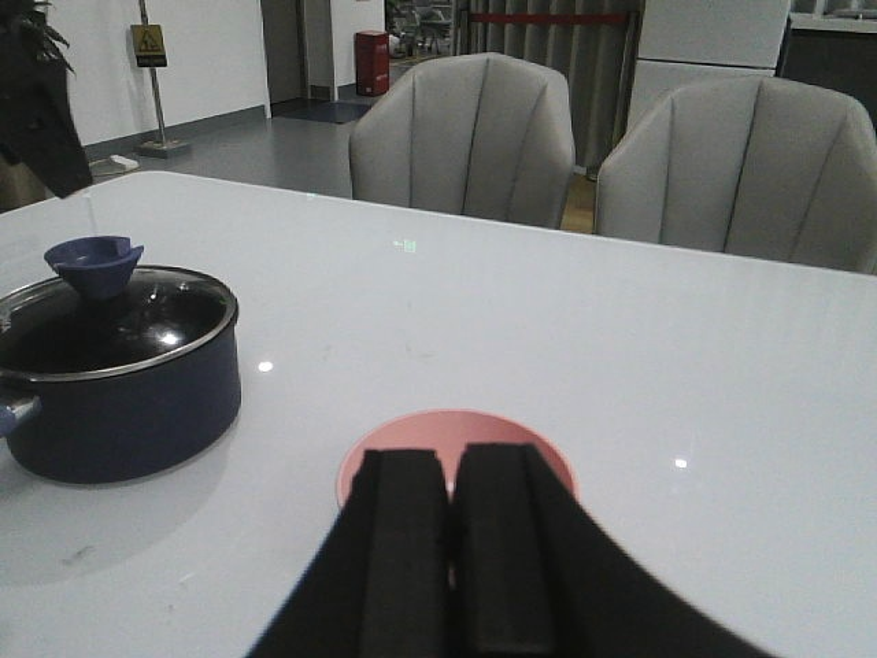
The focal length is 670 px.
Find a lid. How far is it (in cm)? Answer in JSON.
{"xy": [59, 336], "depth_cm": 44.4}
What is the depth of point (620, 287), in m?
0.753
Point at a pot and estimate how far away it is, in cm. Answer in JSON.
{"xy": [119, 383], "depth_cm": 41.4}
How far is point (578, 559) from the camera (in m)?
0.078
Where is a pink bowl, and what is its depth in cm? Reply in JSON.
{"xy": [443, 431], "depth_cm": 43.5}
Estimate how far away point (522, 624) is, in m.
0.075
